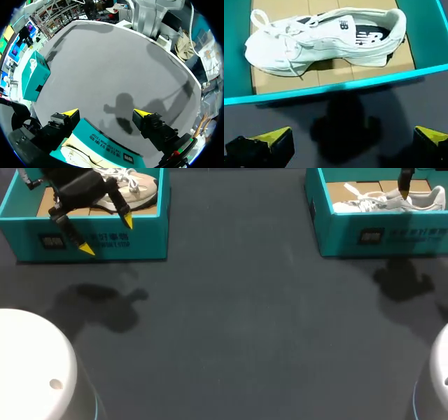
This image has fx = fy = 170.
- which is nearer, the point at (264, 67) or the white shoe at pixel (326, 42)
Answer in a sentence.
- Of the point at (264, 67) and the white shoe at pixel (326, 42), the shallower in depth is the white shoe at pixel (326, 42).
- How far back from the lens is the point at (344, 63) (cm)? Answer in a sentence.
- From the look of it, the point at (344, 63) is 33.4 cm from the camera.
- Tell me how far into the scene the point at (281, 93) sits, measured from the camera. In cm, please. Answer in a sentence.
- The camera is separated from the point at (281, 93) by 19.4 cm.
